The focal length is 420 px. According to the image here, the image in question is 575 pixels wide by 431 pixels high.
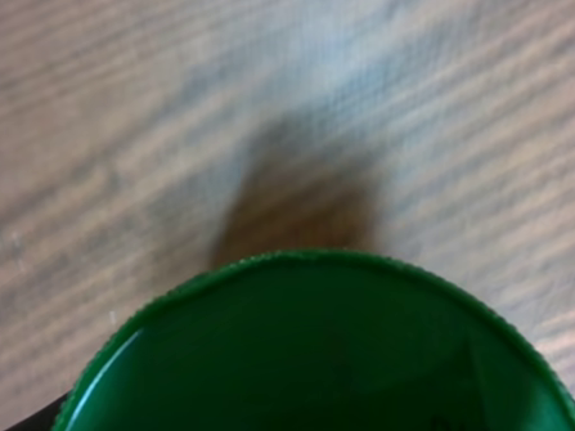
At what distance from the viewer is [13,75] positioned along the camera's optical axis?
137 millimetres

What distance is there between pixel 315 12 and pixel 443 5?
0.130 ft

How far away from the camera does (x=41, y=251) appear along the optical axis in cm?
14.4

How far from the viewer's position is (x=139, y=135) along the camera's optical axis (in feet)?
0.45

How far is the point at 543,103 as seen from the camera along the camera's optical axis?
0.13 m

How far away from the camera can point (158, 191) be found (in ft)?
0.46

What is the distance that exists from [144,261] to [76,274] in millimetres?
23

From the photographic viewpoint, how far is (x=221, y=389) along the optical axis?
2.22 inches

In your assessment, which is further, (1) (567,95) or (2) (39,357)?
(2) (39,357)

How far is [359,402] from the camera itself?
0.06 m

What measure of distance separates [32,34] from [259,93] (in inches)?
2.83

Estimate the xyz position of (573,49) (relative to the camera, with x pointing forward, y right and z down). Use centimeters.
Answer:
(12.4, 9.1, -5.3)

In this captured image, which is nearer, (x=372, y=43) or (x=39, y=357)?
(x=372, y=43)

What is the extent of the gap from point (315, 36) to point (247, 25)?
0.84 inches

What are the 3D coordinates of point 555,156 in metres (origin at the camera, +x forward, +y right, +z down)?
(0.128, 0.087, -0.019)

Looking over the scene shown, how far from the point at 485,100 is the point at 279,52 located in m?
0.07

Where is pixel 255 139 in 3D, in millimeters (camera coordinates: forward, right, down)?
(135, -10, -24)

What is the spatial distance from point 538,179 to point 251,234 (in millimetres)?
96

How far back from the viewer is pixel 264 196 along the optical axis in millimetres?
137

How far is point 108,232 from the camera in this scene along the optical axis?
14.2cm

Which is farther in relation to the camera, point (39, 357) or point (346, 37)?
point (39, 357)
